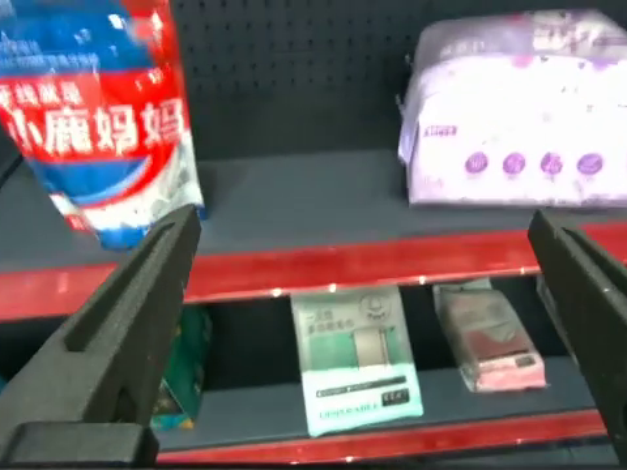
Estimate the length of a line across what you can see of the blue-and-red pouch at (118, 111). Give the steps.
Actual span ≈ 13.2 cm
Edges: (5, 129), (186, 101)
Span in the image = √((186 − 5)² + (129 − 101)²) = 183 px
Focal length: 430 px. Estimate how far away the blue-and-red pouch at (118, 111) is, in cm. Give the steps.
Distance from the camera = focal length × actual span / span in the image = 430 × 13.2 / 183 = 31.0 cm
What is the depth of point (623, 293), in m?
0.093
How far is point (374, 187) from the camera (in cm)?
40.1
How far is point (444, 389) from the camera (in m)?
0.664
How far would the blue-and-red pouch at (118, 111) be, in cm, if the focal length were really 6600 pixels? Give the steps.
Distance from the camera = focal length × actual span / span in the image = 6600 × 13.2 / 183 = 476.1 cm
